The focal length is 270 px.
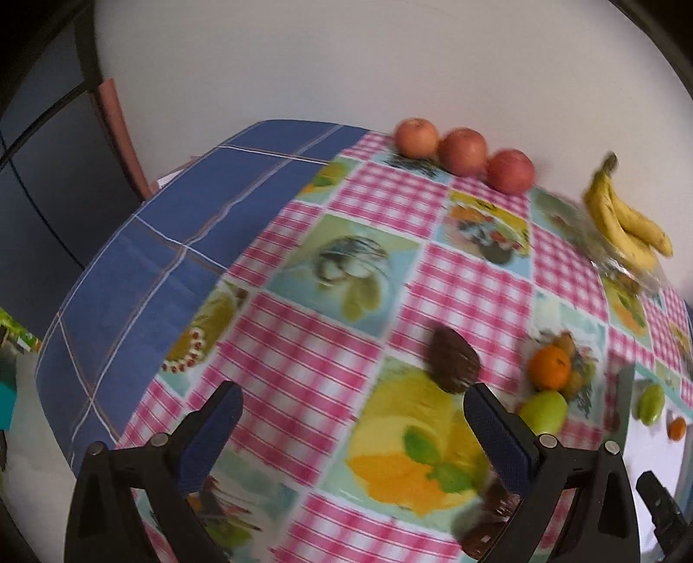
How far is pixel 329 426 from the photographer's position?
17.6 centimetres

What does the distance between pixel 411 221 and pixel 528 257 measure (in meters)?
0.144

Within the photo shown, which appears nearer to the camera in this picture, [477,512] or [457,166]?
[477,512]

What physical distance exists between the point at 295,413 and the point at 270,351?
55 millimetres

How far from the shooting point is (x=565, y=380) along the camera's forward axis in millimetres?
160

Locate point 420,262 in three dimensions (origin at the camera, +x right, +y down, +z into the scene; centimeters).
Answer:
(6.8, -4.1, 25.0)

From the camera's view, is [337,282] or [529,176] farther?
[529,176]

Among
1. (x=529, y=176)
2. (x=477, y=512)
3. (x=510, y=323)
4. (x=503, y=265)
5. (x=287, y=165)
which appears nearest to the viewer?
(x=477, y=512)

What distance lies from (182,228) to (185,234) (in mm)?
19

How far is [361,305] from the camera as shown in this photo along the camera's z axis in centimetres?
22.7

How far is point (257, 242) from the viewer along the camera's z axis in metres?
0.269

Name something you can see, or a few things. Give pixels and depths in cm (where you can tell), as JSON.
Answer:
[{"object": "orange", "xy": [549, 368], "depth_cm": 16.4}, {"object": "checked tablecloth", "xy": [455, 295], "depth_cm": 23.1}, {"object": "blue cloth", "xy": [173, 269], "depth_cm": 25.4}, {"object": "bananas", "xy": [624, 228]}, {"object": "dark brown fruit", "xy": [453, 360], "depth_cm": 17.4}, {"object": "green fruit", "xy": [544, 412], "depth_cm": 14.2}]

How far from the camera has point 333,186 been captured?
314mm

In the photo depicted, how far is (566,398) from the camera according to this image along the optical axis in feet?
0.548

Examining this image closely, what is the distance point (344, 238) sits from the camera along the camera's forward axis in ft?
0.878

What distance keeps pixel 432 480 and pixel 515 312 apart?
0.169 metres

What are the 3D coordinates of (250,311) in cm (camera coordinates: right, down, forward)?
(-8.9, 0.6, 22.5)

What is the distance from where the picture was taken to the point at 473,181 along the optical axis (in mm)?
338
